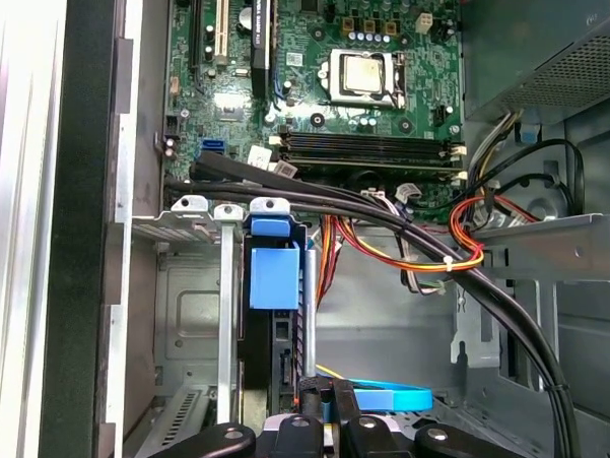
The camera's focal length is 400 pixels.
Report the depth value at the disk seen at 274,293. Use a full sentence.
Looking through the camera, the disk seen at 274,293 is about 17.0 cm away.

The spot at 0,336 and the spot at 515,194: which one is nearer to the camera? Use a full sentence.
Of the spot at 0,336 and the spot at 515,194, the shallower in depth is the spot at 0,336.

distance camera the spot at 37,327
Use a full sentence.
The spot at 37,327 has a depth from the camera of 30.2 cm.

